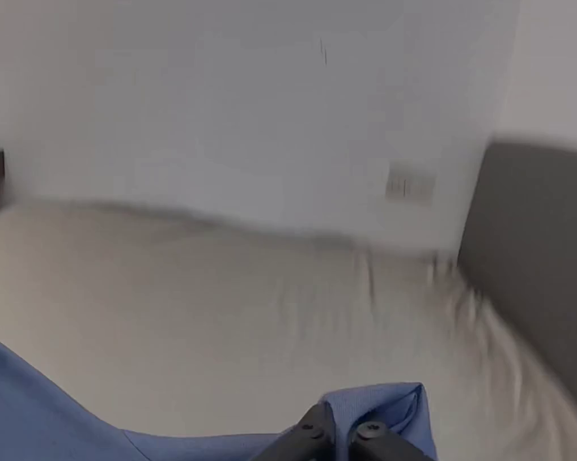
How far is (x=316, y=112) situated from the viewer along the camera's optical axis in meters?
1.079

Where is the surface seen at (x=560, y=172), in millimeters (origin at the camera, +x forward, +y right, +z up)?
(554, 616, 158)

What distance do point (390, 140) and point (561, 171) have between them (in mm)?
607

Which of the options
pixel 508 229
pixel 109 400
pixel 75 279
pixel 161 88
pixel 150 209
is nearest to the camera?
pixel 109 400

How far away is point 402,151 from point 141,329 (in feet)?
3.187

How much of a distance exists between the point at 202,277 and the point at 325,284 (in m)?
0.323

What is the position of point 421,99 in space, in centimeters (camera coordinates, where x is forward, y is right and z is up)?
(100.9, 44.4, 47.4)

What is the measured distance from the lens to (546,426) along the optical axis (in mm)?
367

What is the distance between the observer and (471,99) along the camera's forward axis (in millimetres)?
977

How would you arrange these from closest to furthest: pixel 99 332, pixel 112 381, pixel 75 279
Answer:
pixel 112 381, pixel 99 332, pixel 75 279

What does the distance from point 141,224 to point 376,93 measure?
94.0 cm

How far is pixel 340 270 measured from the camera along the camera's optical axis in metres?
0.937

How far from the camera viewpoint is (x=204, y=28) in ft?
3.387

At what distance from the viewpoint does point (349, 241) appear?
1.193m

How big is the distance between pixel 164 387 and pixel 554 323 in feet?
2.510

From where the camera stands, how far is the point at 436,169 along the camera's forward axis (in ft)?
3.517

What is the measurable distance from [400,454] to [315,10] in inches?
48.37

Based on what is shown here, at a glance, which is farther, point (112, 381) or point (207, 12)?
point (207, 12)

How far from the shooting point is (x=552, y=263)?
545 mm

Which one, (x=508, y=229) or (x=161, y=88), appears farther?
(x=161, y=88)

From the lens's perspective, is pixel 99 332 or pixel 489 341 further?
pixel 489 341

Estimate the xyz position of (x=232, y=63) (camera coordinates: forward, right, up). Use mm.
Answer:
(1062, -220, 595)

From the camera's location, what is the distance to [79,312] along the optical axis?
59.1 centimetres
